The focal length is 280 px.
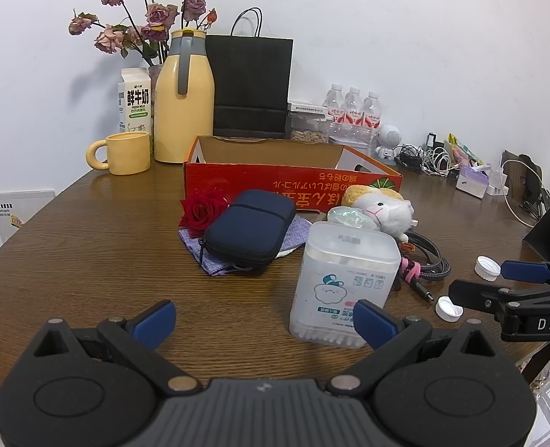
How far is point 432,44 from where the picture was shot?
0.727 metres

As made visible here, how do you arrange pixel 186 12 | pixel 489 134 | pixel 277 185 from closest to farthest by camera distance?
pixel 277 185, pixel 186 12, pixel 489 134

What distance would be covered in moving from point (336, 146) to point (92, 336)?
0.593 meters

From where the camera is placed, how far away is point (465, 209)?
0.547m

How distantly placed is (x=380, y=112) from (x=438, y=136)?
301 mm

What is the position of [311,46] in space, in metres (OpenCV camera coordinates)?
(0.116, -0.541, 0.721)

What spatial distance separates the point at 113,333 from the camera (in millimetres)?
76

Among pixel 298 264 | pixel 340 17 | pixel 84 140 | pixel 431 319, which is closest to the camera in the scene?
pixel 431 319

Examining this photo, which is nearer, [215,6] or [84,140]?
[215,6]

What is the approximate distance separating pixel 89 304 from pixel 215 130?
1.954 feet

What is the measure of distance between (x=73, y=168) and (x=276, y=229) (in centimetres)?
88.2

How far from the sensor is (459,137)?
2.955 feet

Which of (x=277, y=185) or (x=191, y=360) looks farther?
(x=277, y=185)

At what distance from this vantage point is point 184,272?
0.834 feet

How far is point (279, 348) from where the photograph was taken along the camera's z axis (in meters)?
0.188

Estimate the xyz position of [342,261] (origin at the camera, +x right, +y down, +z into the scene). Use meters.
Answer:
(0.040, 0.022, 0.160)

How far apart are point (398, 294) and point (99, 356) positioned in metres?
0.261

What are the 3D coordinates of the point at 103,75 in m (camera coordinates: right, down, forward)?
(-0.528, -0.469, 0.659)

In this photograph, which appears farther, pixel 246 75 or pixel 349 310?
pixel 246 75

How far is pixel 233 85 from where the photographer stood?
65.8 cm

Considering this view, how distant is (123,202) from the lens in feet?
1.266

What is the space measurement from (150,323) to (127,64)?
865mm

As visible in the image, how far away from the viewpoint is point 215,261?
252mm
